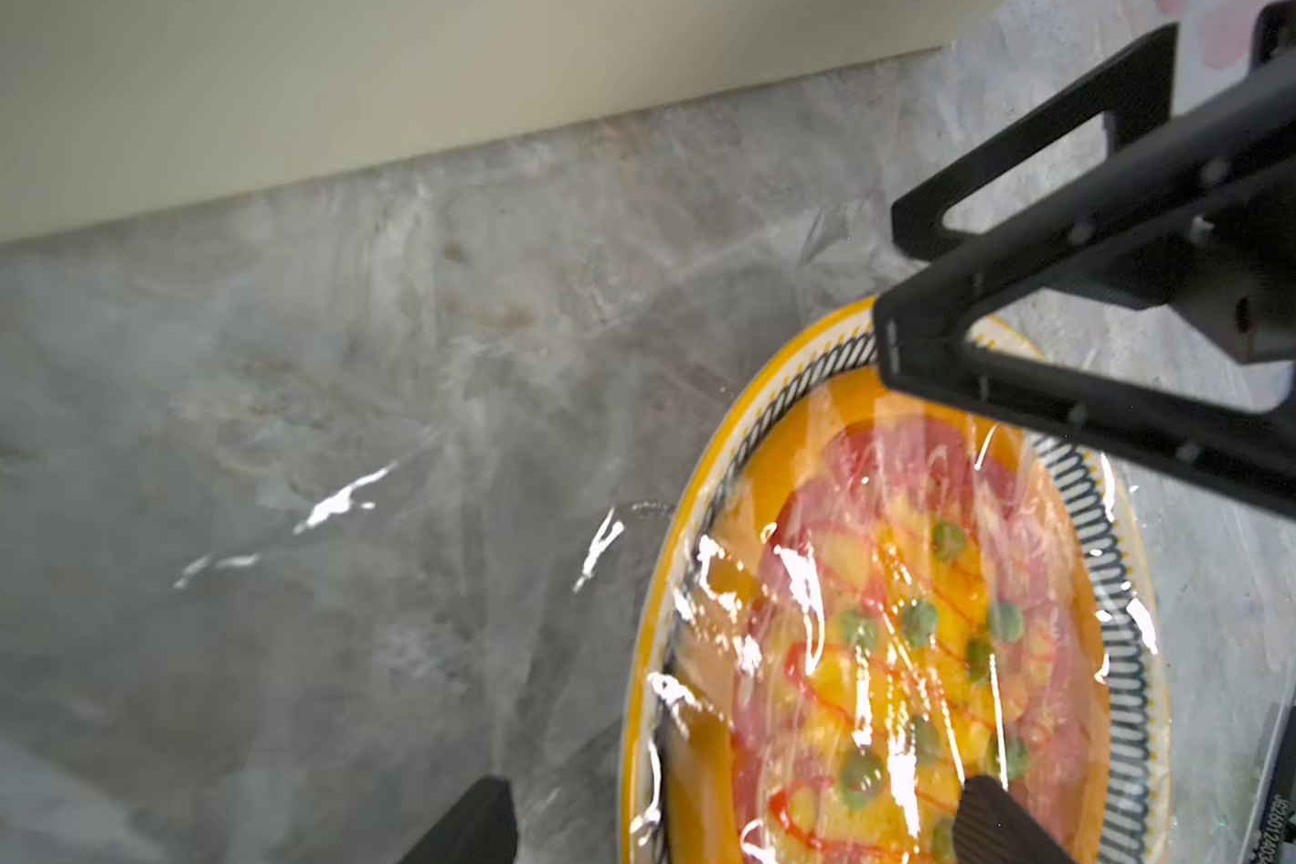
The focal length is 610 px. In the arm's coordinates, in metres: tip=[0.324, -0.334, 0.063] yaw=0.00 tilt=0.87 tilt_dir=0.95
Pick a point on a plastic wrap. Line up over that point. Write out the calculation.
Plastic wrap: pixel (895, 626)
Going straight down, the gripper lands at: (671, 764)
Offset right in the picture ≈ 0.064 m
Offset up in the picture ≈ 0.020 m
Picture right, in the arm's axes = (cos(yaw), sin(yaw)) = (cos(0.00), sin(0.00)) = (1.000, 0.000)
Picture up, in the arm's axes = (-sin(yaw), cos(yaw)) = (0.000, 1.000)
Move = offset right × picture right + offset up × picture up = 0.064 × (1.000, 0.000) + 0.020 × (0.000, 1.000) = (0.064, 0.020) m
Target = tip + move = (0.324, -0.334) + (0.064, 0.020) = (0.388, -0.314) m
Length of the move = √(0.064² + 0.020²) = 0.067 m
Lined up already (within 0.02 m)? 0.067 ≥ 0.02, so no
